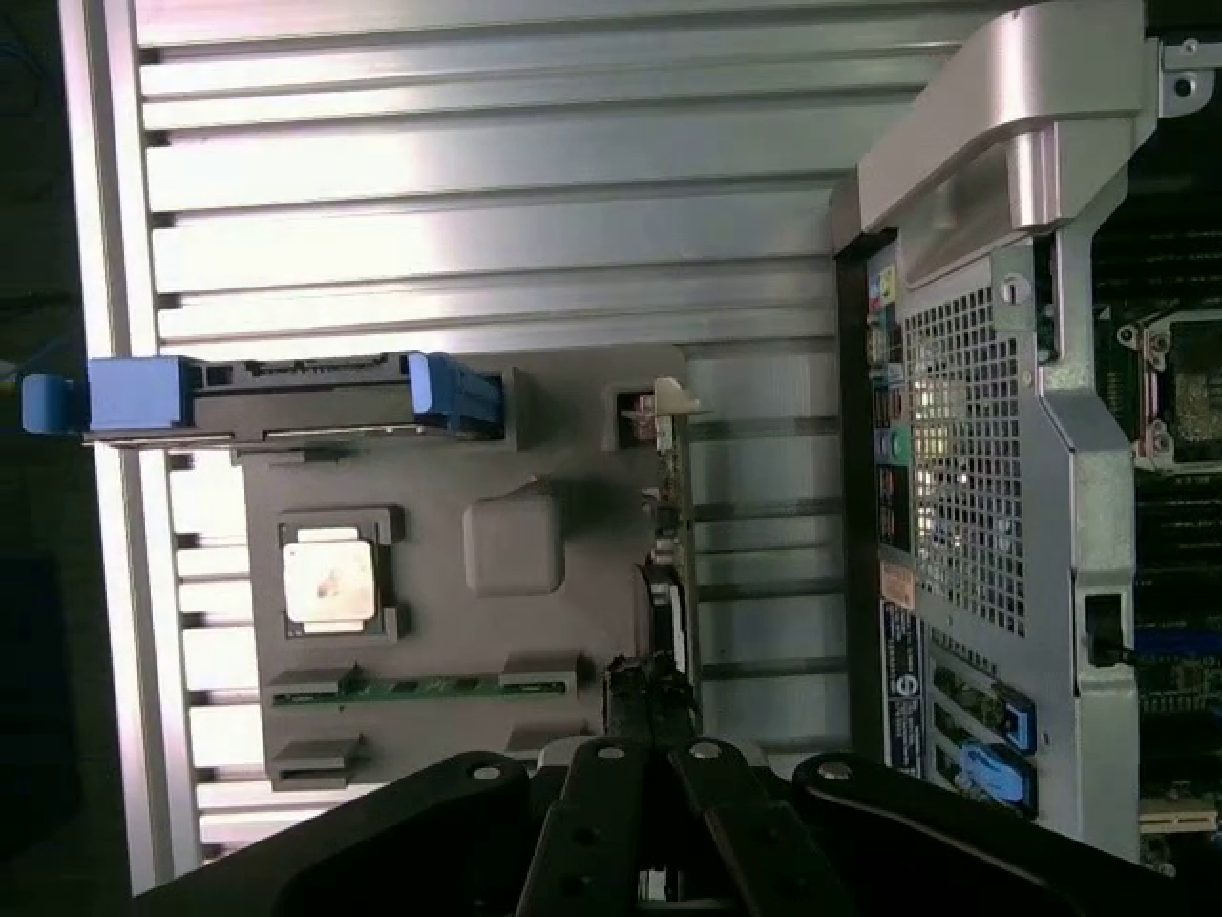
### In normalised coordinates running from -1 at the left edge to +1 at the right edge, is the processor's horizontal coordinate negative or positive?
Negative.

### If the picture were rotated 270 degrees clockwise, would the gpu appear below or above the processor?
Above.

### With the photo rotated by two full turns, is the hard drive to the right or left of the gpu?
Left.

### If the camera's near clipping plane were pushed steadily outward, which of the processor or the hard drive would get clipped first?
The hard drive.

